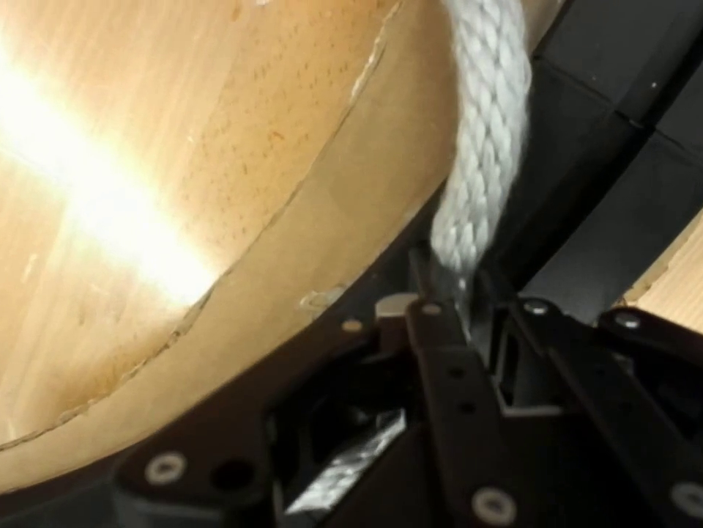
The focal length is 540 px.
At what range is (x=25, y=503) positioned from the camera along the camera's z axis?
230 mm

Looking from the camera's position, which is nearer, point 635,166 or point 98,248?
point 635,166

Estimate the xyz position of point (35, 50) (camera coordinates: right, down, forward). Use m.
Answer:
(-0.133, -0.090, 0.233)

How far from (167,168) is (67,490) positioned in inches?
5.49

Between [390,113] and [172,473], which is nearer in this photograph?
[172,473]

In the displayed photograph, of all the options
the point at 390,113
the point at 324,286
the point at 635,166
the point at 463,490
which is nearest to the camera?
the point at 463,490

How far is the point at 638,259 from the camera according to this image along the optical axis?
0.506 ft

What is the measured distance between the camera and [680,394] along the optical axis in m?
0.107

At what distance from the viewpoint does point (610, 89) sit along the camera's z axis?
0.467 feet

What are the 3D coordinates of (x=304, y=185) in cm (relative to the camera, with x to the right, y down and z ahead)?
(-1.6, -2.7, 18.3)

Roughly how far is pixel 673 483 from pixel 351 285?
13.0 cm

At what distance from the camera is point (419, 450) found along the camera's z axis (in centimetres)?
8.5

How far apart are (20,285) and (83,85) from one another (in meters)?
0.104

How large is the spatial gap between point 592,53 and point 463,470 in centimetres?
11.9

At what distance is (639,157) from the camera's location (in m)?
0.146

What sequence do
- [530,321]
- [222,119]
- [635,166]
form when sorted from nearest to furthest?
[530,321] → [635,166] → [222,119]

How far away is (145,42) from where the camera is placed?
0.740ft

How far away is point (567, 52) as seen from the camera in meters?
0.141

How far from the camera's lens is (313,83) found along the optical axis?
8.72 inches

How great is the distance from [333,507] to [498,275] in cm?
8.8

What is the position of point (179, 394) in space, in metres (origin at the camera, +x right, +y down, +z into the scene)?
(-0.068, 0.052, 0.216)

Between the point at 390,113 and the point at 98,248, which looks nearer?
the point at 390,113

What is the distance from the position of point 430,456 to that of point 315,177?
119mm
